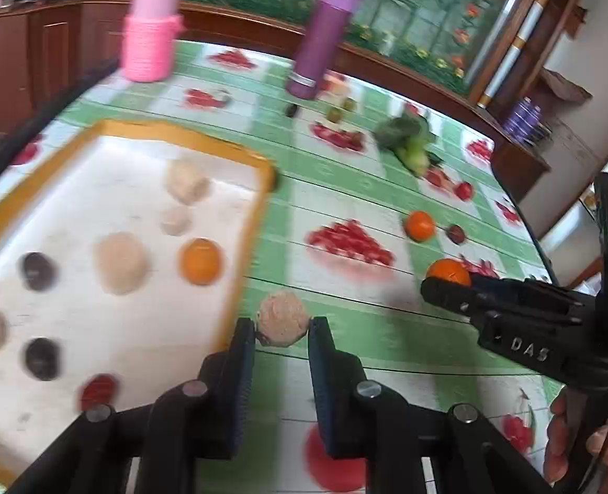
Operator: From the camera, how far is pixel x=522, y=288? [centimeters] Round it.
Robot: It's roughly 19 centimeters from the lens.
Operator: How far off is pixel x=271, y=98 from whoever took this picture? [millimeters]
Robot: I'd estimate 468 millimeters.
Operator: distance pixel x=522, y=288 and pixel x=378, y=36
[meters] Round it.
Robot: Roughly 1.31 meters in a straight line.
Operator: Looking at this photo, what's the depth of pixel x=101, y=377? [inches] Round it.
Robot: The depth is 6 inches.
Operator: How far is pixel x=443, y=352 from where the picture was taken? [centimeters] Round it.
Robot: The depth is 27 centimeters.
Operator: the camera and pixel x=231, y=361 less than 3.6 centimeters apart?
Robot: No.
